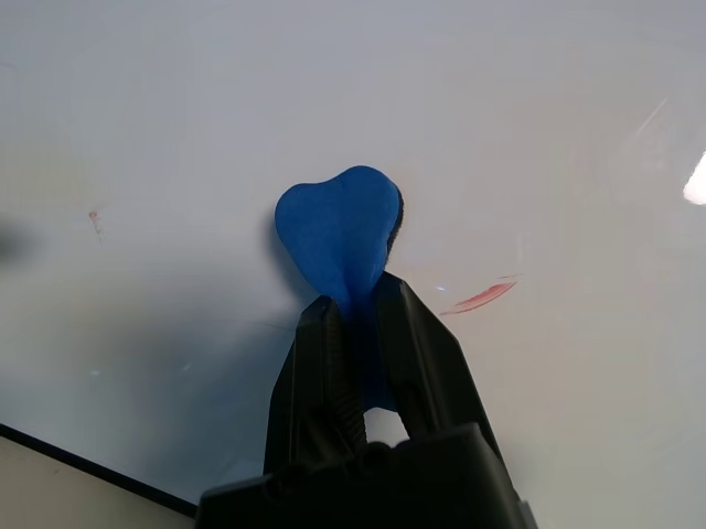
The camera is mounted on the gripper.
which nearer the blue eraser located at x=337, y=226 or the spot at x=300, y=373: spot at x=300, y=373
